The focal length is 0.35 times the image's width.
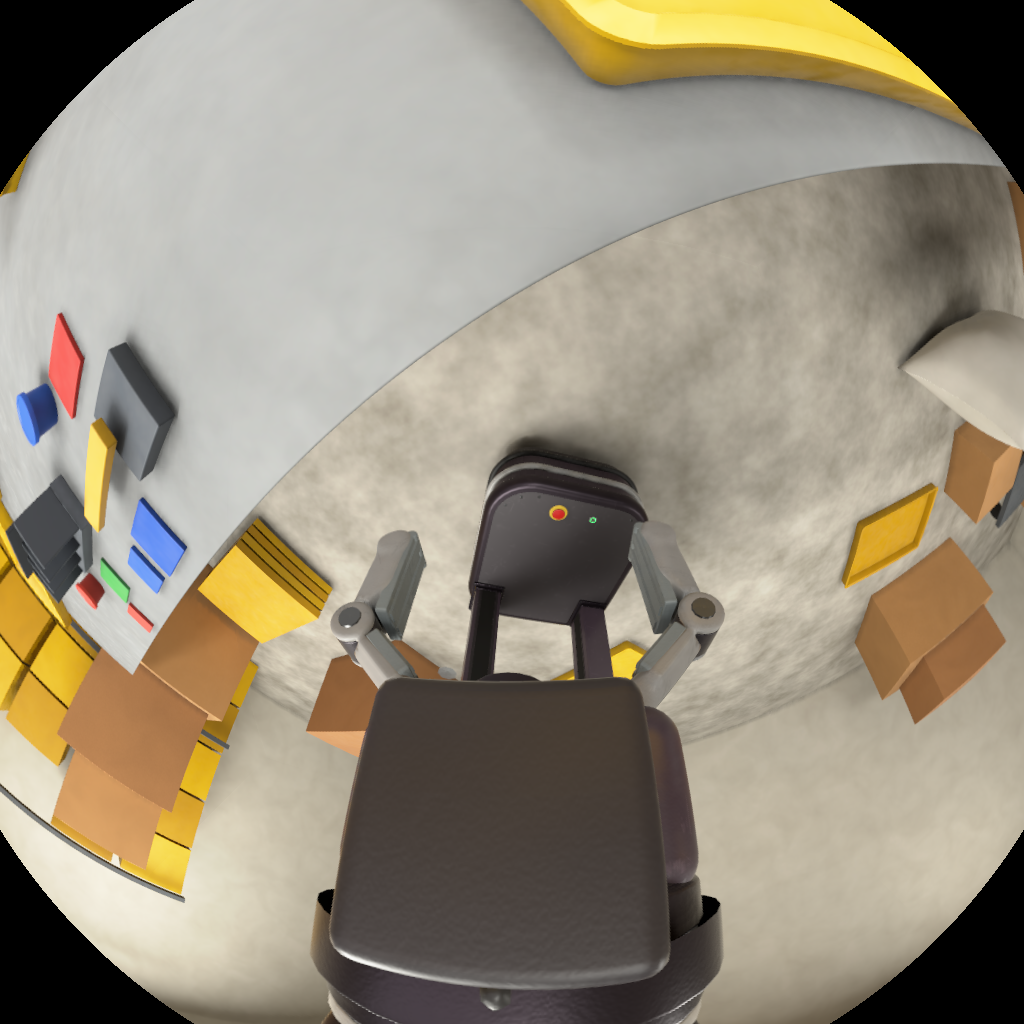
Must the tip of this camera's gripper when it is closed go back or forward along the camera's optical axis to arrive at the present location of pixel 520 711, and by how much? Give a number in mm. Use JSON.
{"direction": "back", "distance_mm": 85}

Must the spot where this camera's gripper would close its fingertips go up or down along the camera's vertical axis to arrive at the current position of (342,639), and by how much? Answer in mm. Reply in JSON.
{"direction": "down", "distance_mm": 23}

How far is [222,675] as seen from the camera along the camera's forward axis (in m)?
1.416

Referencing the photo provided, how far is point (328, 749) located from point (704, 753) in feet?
13.261

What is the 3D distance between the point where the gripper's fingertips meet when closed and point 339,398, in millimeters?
151

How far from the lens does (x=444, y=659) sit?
193.4cm

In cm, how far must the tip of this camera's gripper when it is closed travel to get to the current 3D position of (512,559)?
94.7

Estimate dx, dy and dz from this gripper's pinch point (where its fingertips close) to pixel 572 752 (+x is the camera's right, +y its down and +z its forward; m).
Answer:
(0.001, 0.014, -0.090)

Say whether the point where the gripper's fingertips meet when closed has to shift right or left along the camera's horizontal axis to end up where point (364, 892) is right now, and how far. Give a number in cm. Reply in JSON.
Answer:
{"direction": "left", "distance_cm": 1.8}

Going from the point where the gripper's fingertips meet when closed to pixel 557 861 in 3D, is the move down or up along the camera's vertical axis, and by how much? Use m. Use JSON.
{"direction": "down", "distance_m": 0.020}

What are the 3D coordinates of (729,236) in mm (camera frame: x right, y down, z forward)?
(614, -778, 685)

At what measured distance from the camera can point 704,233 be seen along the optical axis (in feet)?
2.281

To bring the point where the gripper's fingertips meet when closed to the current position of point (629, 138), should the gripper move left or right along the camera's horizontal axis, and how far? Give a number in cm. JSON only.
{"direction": "right", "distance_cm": 5.2}

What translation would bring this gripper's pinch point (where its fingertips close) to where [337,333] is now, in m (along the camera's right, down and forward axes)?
(-0.101, -0.109, 0.049)

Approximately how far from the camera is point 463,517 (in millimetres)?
1317

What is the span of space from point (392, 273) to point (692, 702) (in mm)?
3036

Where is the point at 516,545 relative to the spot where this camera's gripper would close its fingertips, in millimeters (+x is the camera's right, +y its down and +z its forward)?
(8, 85, 905)

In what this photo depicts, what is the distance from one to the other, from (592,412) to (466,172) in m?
0.985

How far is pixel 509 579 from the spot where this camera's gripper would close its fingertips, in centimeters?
101.0

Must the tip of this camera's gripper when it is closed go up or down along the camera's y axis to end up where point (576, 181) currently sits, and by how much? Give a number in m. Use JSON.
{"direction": "up", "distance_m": 0.166}
